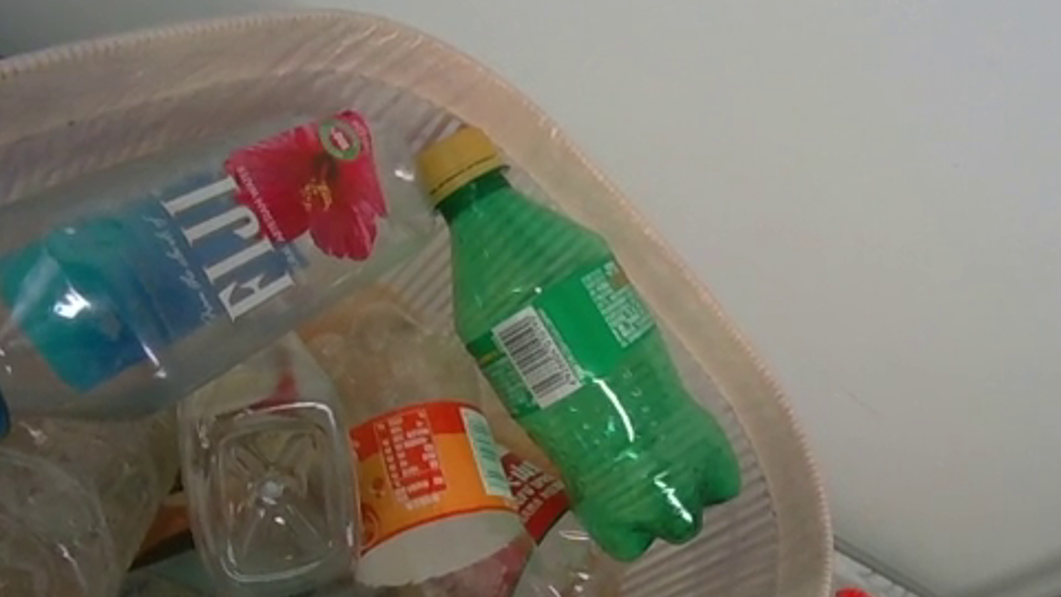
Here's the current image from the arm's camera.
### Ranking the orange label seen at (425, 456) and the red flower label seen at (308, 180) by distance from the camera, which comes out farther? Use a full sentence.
Checking the orange label seen at (425, 456) against the red flower label seen at (308, 180), the farther from the camera turns out to be the orange label.

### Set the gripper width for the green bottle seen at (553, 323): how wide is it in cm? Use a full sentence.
To grasp the green bottle seen at (553, 323), the gripper must open about 5.7 centimetres.

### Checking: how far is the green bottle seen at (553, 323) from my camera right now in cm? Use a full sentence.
From the lens, the green bottle seen at (553, 323) is about 28.3 centimetres away.

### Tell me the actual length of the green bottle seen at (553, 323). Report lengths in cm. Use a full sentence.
At its longest, the green bottle seen at (553, 323) measures roughly 16.1 centimetres.

